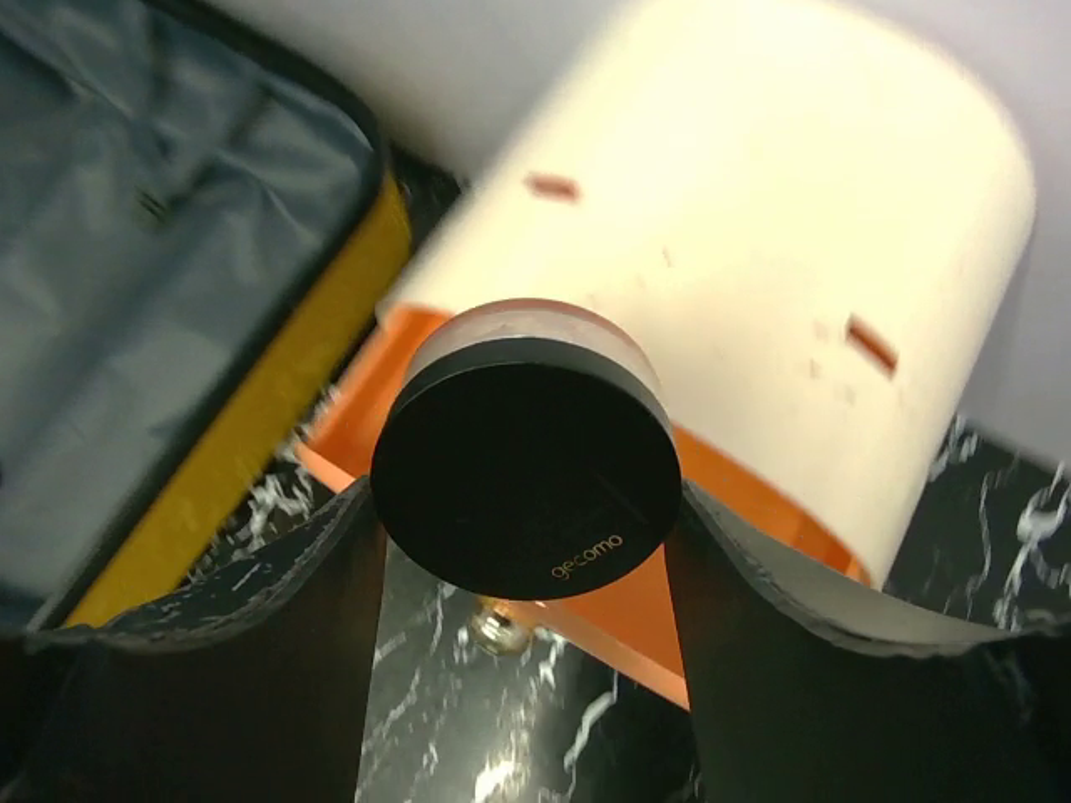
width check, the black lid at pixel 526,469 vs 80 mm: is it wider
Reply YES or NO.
NO
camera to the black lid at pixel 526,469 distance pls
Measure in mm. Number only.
120
